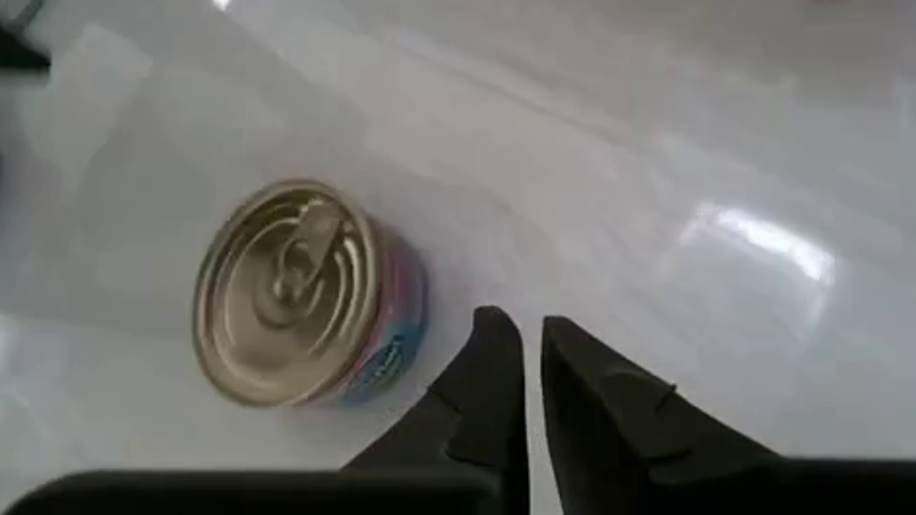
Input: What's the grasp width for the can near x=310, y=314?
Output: 9.1cm
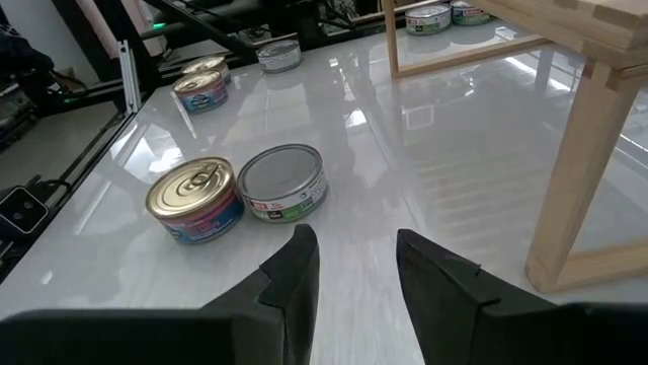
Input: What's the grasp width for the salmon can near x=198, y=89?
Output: 7.7cm
